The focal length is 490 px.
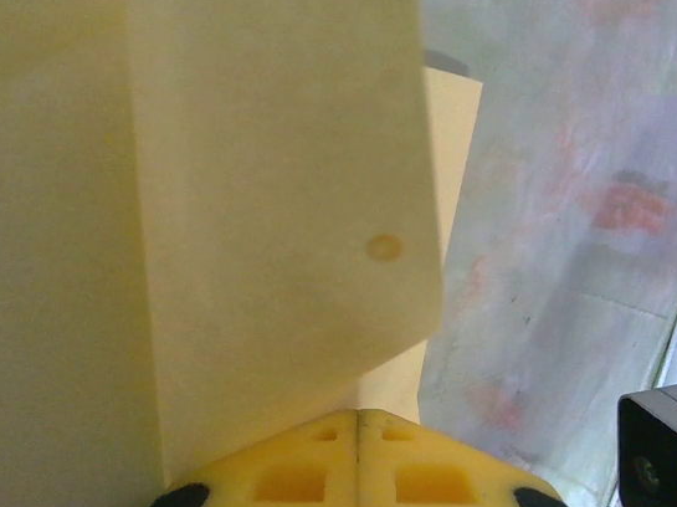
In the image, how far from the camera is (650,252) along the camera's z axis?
0.246 metres

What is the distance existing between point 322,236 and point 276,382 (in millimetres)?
24

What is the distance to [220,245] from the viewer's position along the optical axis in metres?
0.062

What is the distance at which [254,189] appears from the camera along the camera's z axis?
0.207ft

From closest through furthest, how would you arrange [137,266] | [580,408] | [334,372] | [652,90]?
1. [137,266]
2. [334,372]
3. [652,90]
4. [580,408]

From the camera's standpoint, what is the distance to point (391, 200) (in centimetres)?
8.3

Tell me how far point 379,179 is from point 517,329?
3.42 inches

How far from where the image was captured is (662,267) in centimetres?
28.3

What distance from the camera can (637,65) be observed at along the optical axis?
0.511 ft

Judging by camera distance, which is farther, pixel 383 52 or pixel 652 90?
pixel 652 90

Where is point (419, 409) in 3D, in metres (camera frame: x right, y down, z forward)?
(0.019, 0.036, 0.113)

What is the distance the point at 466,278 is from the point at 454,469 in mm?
51

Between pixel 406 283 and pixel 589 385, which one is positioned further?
pixel 589 385

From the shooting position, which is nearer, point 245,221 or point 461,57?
point 245,221

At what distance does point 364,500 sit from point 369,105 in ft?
0.180

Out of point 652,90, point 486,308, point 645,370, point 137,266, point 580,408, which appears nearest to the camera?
point 137,266

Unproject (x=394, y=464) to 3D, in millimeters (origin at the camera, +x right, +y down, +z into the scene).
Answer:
(8, 31, 70)

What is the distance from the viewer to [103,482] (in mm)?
61

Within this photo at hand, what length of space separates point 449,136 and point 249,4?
0.156 feet

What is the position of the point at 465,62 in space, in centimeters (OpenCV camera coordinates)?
(2.3, -3.5, 8.9)

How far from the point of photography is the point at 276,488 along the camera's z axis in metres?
0.072

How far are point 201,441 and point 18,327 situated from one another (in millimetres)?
31

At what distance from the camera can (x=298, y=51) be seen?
6.2 centimetres
